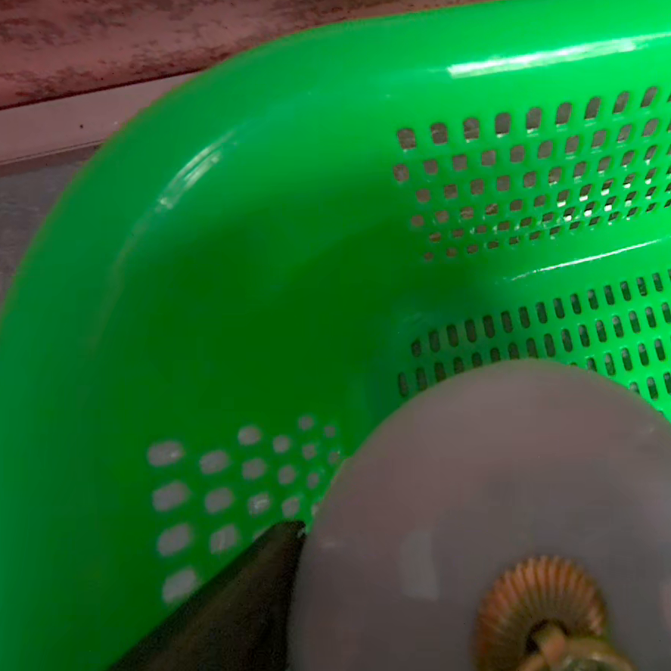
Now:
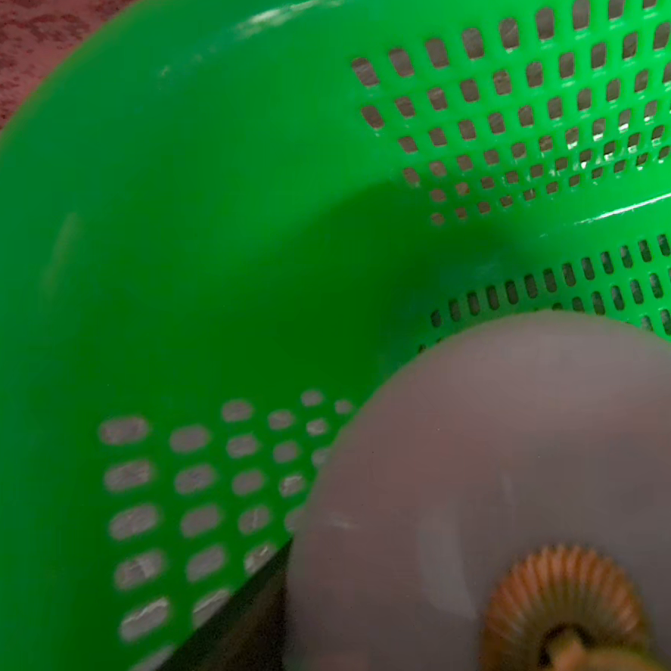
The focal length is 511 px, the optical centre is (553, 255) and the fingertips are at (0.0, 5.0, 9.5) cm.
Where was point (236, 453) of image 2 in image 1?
[249, 475]
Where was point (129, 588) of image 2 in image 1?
[170, 600]
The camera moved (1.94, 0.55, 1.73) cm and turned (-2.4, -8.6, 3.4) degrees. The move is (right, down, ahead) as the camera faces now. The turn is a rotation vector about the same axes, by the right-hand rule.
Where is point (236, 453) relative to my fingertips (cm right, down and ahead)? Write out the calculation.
Same point in image 1: (249, 475)
Lens distortion: small
With the camera's turn undone = (249, 475) rotated by (2.4, 8.6, -3.4) degrees = (360, 450)
Disparity in x = 360 - 236 = 124 px
Pixels from centre = 360 - 553 = -193 px
Depth = (focal length × move right - pixels from centre × move ahead) / disparity = (511 × 1.94 - (-193) × 1.73) / 124 = (991.34 - (-333.89)) / 124 = 1325.23 / 124 = 10.7 cm
Right of the camera ≈ -6.7 cm
Down from the camera ≈ 3.9 cm
Offset = (right, down, depth) - fingertips = (-6.7, 3.9, 10.7) - (0.0, 5.0, 9.5) = (-6.7, -1.1, 1.2) cm
If I closed now, would that point be between the fingertips? no
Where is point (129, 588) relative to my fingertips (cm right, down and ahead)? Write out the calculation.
Same point in image 1: (170, 600)
Lens distortion: small
With the camera's turn undone = (170, 600) rotated by (2.4, 8.6, -3.4) degrees = (304, 559)
Disparity in x = 304 - 129 = 175 px
Pixels from centre = 304 - 553 = -249 px
Depth = (focal length × move right - pixels from centre × move ahead) / disparity = (511 × 1.94 - (-249) × 1.73) / 175 = (991.34 - (-430.77)) / 175 = 1422.11 / 175 = 8.1 cm
Right of the camera ≈ -6.8 cm
Down from the camera ≈ 5.0 cm
Offset = (right, down, depth) - fingertips = (-6.8, 5.0, 8.1) - (0.0, 5.0, 9.5) = (-6.8, 0.0, -1.4) cm
If I closed now, would that point be between the fingertips? no
